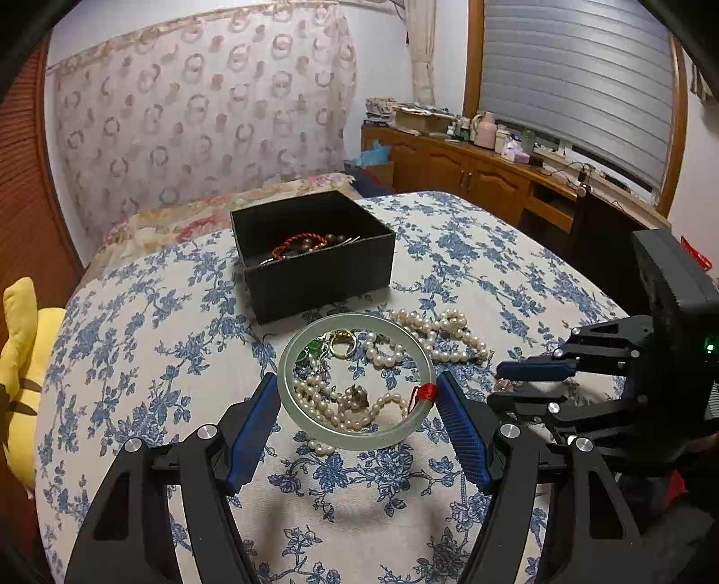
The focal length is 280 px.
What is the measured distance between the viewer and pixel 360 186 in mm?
1291

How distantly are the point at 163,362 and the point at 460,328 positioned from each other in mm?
252

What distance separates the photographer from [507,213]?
1.218 meters

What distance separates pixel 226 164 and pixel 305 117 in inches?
27.00

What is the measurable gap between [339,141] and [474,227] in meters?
2.008

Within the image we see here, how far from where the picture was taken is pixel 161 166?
4.525 feet

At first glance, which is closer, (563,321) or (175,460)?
(175,460)

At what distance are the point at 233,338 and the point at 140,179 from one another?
204.2 cm

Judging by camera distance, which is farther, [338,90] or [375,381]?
[338,90]

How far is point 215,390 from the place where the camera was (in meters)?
0.173

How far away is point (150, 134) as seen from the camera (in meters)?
1.189

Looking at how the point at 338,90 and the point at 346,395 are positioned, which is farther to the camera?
the point at 338,90

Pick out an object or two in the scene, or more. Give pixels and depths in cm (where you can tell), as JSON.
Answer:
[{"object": "yellow plush toy", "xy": [21, 351]}, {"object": "gold ring", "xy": [343, 344]}, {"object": "pale green jade bangle", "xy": [358, 438]}, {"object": "wooden cabinet", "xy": [472, 170], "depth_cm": 131.0}, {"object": "black box", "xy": [324, 279], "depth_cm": 22.3}]

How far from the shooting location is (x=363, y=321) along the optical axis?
0.476 feet

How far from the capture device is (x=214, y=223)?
1.007 meters

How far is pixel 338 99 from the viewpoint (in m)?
1.701

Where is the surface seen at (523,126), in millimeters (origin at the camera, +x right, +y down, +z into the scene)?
(1064, -1159, 1272)

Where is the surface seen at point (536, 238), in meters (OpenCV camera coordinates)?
(0.974, -0.371, 1.261)
